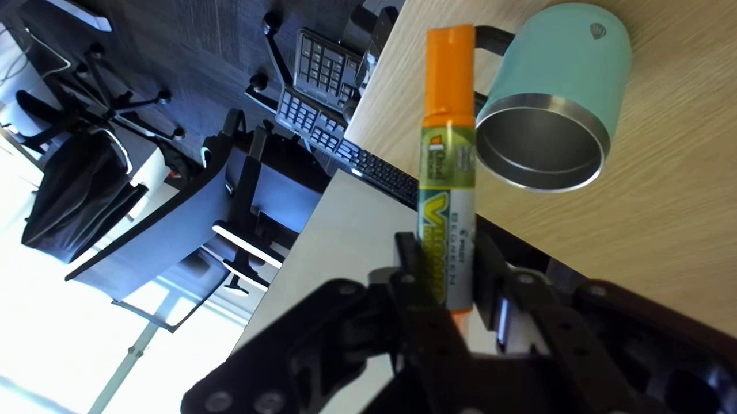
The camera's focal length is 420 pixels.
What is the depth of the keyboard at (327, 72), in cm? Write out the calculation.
True size ≈ 11.2 cm
Edges: (297, 57), (356, 87)
Apparent size = √((356 - 297)² + (87 - 57)²) = 66 px
Depth = focal length × true size / apparent size = 420 × 11.2 / 66 = 71.3 cm
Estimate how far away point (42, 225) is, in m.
1.96
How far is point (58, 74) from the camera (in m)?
2.63
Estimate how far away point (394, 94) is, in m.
0.47
